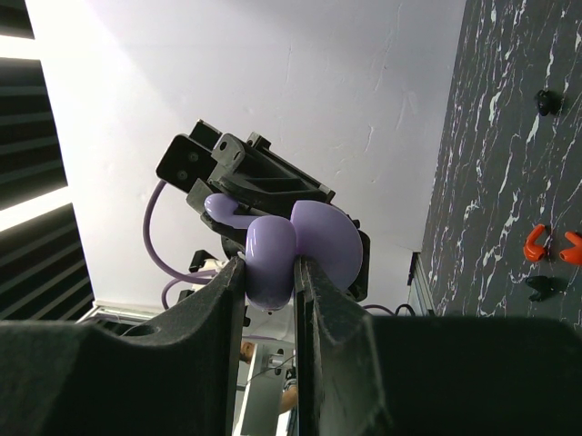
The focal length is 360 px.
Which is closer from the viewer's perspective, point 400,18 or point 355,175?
point 400,18

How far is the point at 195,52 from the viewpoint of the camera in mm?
767

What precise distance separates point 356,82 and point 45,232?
227.6 cm

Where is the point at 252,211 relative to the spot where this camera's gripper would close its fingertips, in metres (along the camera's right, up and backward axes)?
(-0.012, 0.022, -0.035)

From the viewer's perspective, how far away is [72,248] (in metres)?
2.358

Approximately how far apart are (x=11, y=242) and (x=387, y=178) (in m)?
2.152

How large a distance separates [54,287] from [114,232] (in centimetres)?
166.9

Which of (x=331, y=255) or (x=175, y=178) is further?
(x=175, y=178)

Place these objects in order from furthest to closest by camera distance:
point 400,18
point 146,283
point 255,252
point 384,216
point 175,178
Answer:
point 146,283 > point 384,216 > point 400,18 > point 175,178 > point 255,252

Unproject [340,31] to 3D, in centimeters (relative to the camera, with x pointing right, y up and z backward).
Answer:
(9.7, 37.5, -70.1)

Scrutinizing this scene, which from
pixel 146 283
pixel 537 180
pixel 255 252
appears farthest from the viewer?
pixel 146 283

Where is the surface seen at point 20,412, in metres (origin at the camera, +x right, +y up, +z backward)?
(-0.022, -0.015, -0.029)

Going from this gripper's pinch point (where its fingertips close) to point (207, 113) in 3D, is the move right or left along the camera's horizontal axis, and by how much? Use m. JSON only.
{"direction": "left", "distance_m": 0.183}

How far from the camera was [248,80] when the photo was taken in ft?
2.526

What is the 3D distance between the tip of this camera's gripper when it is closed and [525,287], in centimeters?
29.5

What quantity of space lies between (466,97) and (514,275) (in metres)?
0.335

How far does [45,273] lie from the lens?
220.6 cm

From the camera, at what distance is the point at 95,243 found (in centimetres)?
103.2

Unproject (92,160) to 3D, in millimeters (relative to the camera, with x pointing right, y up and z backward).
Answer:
(-518, 159, -922)

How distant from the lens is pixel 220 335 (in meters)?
0.081

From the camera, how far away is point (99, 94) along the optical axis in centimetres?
84.6

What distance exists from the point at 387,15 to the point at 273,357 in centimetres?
100.9

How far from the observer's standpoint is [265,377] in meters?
1.157

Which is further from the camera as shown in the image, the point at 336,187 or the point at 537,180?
the point at 336,187

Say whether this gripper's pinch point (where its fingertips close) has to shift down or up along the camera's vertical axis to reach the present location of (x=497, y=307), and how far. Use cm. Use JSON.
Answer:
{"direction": "down", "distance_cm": 7.7}

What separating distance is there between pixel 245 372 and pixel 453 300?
82.0 cm

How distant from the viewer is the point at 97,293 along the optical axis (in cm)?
111.3
